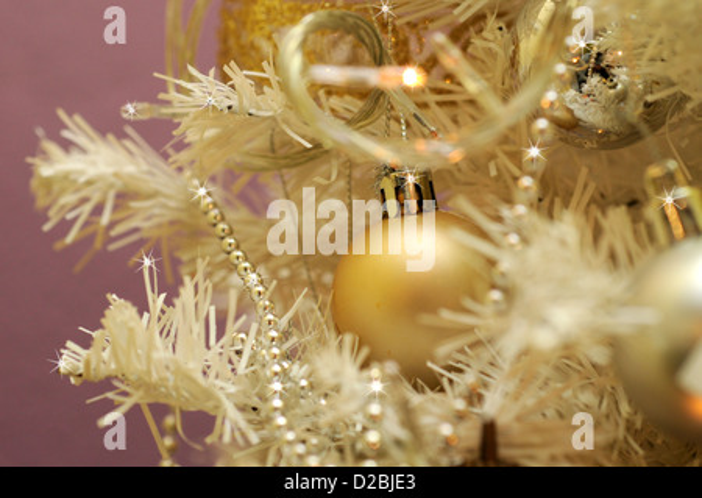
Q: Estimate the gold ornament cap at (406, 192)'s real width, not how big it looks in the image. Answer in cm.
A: Around 1.8 cm
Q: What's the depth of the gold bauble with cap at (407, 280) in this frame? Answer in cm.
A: Around 34.5 cm
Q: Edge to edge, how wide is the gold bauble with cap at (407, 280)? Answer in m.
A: Around 0.062 m
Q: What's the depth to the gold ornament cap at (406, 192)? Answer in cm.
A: Around 36.4 cm
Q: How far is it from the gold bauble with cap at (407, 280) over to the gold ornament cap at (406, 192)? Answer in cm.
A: Around 3.5 cm
